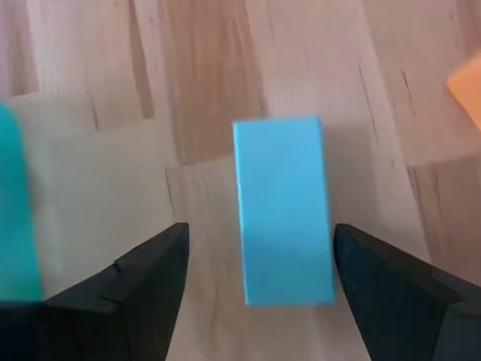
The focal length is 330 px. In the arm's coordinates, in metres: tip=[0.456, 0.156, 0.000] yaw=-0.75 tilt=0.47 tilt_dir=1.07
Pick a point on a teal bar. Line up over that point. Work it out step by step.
Teal bar: pixel (285, 210)
Where the gripper would land: (267, 240)
Gap right in the picture ≈ 0.006 m
Gap up in the picture ≈ 0.010 m
Picture right, in the arm's axes = (cos(yaw), sin(yaw)) = (cos(-0.75), sin(-0.75)) = (0.732, -0.682)
Picture up, in the arm's axes = (-sin(yaw), cos(yaw)) = (0.682, 0.732)
Move = gap right * picture right + gap up * picture up = 0.006 * (0.732, -0.682) + 0.010 * (0.682, 0.732) = (0.011, 0.003) m
New position = tip + move = (0.456, 0.156) + (0.011, 0.003) = (0.467, 0.159) m
Length of the move = sqrt(0.011^2 + 0.003^2) = 0.011 m
Lined up before moving (within 0.02 m)? 0.011 < 0.02, so yes
